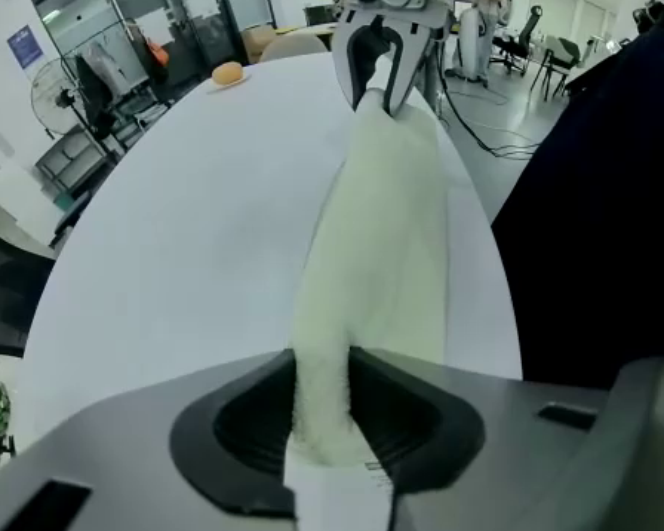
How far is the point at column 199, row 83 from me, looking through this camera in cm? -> 246.2 cm
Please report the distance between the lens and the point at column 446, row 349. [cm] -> 14.9 cm
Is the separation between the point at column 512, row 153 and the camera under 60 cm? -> no
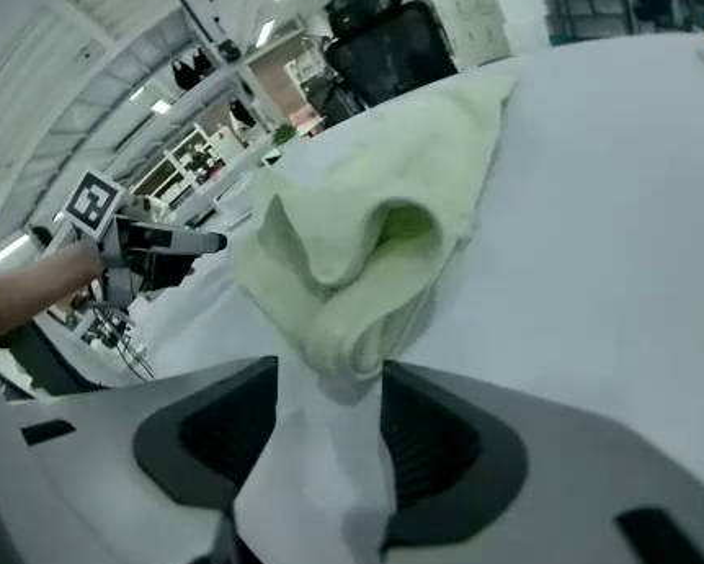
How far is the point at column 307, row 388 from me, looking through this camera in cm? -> 15.0 cm
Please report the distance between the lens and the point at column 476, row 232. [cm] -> 15.8 cm
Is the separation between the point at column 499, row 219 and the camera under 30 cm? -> yes
